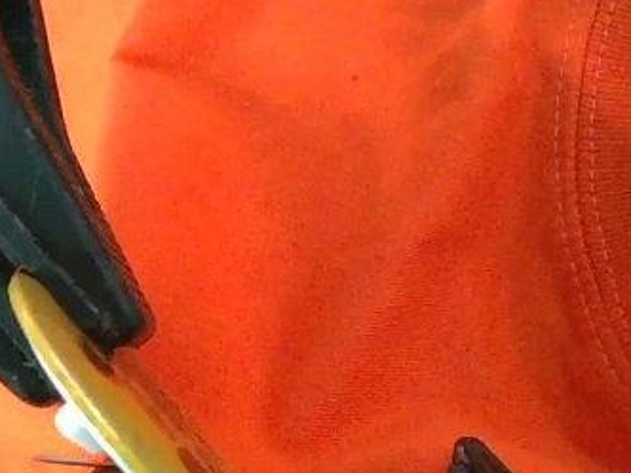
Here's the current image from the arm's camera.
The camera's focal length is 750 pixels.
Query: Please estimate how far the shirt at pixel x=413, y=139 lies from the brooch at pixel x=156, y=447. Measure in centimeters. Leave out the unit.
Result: 10.4
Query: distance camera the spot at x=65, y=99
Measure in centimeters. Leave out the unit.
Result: 21.2
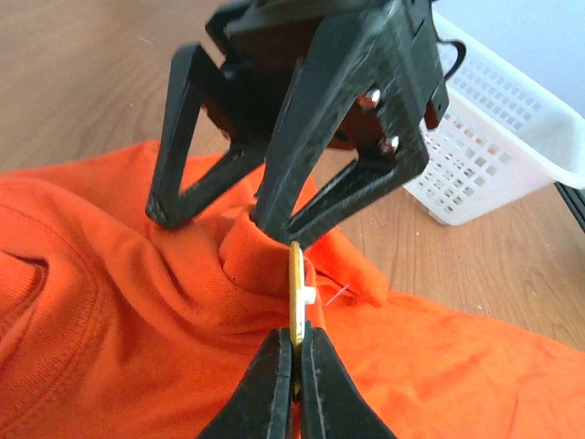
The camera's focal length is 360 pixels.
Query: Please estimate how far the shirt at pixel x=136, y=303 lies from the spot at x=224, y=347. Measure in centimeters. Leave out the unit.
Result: 4.4
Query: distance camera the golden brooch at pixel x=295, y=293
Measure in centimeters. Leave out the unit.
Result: 8.8
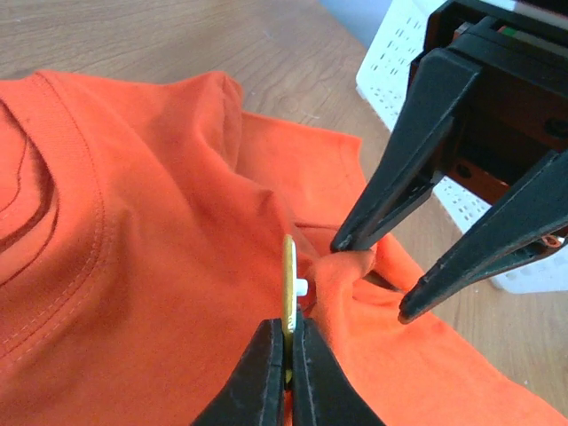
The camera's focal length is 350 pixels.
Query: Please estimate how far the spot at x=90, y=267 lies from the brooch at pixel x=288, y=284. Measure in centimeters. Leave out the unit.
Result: 8.5
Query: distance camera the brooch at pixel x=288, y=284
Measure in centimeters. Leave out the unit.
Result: 8.7
